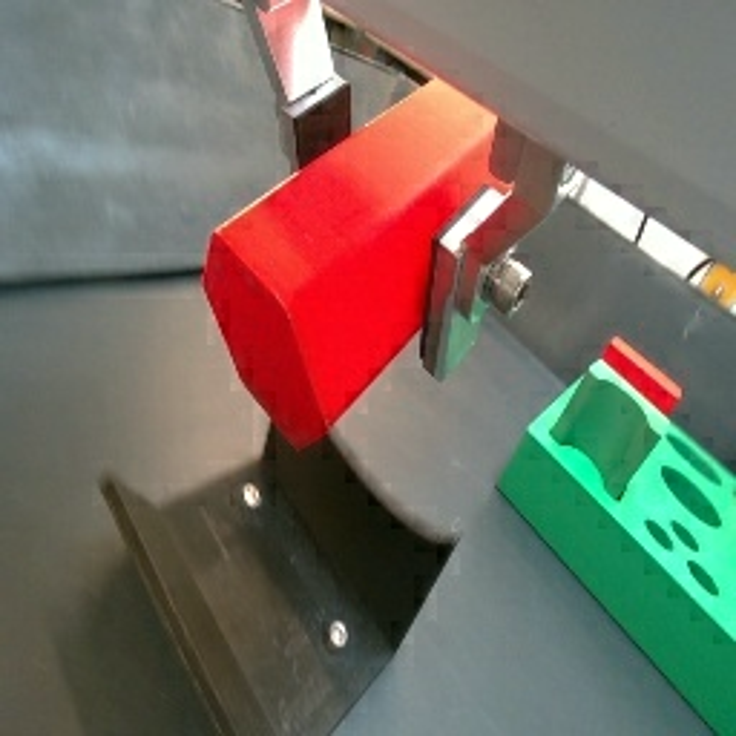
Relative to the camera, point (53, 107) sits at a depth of 32.5 centimeters.
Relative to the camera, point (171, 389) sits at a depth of 29.9 centimeters.
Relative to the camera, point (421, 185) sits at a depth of 10.9 centimeters.
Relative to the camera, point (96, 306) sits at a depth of 32.2 centimeters.
